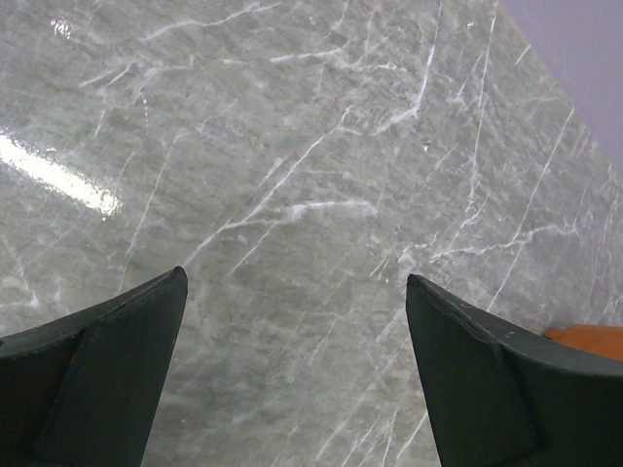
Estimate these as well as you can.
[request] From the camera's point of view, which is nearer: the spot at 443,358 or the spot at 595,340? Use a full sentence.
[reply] Comparing how far the spot at 443,358 and the spot at 595,340 are from the camera, the nearer is the spot at 443,358.
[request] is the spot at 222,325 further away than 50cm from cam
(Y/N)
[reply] N
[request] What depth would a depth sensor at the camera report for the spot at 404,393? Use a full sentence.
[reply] Seen from the camera, the spot at 404,393 lies at a depth of 38.2cm.
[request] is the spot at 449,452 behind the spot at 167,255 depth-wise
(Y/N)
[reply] N
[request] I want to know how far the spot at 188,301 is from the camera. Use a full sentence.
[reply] In this image, the depth of the spot at 188,301 is roughly 27.4cm.
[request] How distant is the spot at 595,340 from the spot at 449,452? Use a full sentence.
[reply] The estimated distance from the spot at 595,340 to the spot at 449,452 is 49.2cm.
